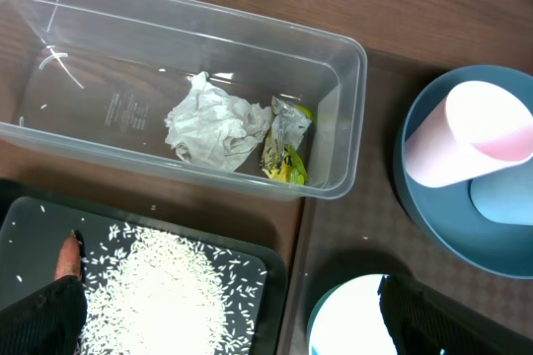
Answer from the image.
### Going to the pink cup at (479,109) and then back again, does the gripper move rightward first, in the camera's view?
Yes.

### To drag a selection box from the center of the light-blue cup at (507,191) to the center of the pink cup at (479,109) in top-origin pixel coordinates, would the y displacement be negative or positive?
Negative.

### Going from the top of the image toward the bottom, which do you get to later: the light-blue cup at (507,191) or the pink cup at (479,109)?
The light-blue cup.

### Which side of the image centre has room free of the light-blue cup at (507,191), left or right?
Left.

